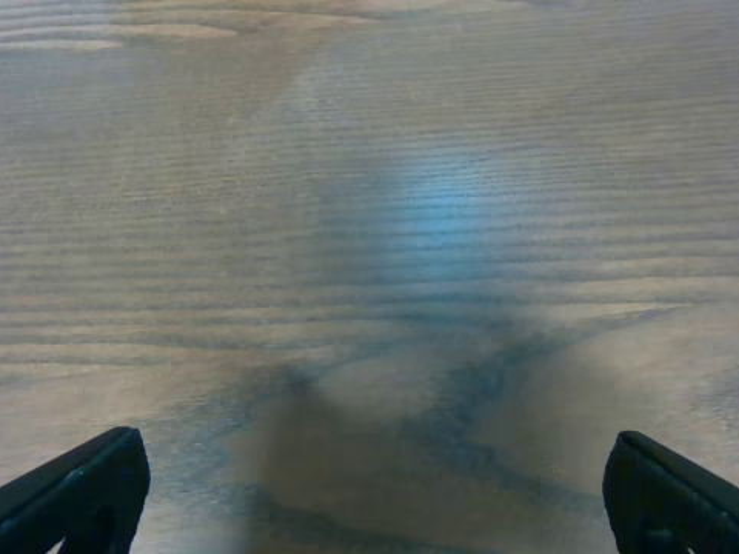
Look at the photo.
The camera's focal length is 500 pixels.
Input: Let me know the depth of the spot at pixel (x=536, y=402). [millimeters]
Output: From the viewpoint of this photo, the spot at pixel (x=536, y=402) is 177 mm away.
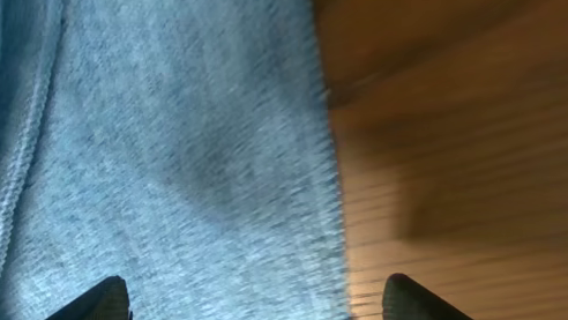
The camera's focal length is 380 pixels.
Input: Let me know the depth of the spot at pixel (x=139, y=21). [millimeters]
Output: From the viewpoint of this photo, the spot at pixel (x=139, y=21) is 108 mm away.
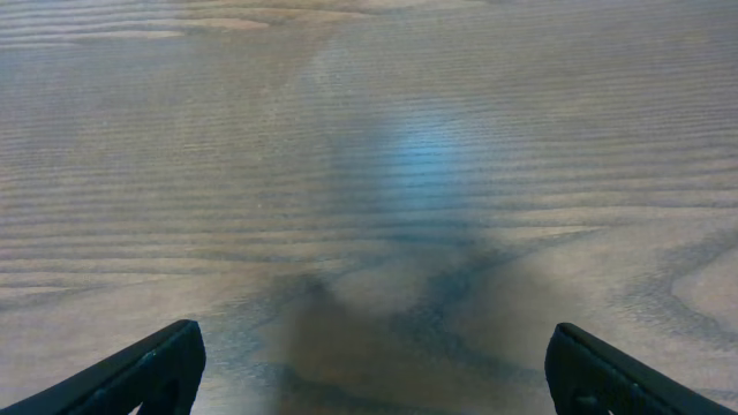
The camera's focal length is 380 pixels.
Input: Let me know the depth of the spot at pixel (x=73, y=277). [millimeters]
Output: From the viewpoint of this photo, the spot at pixel (x=73, y=277) is 190 mm away.
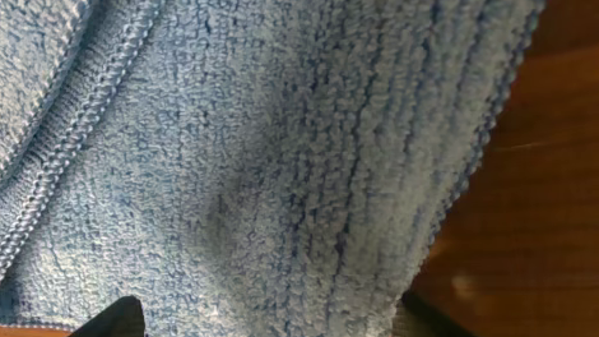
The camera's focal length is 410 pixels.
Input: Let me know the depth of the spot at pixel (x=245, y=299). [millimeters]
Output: From the viewpoint of this photo, the spot at pixel (x=245, y=299) is 106 mm away.
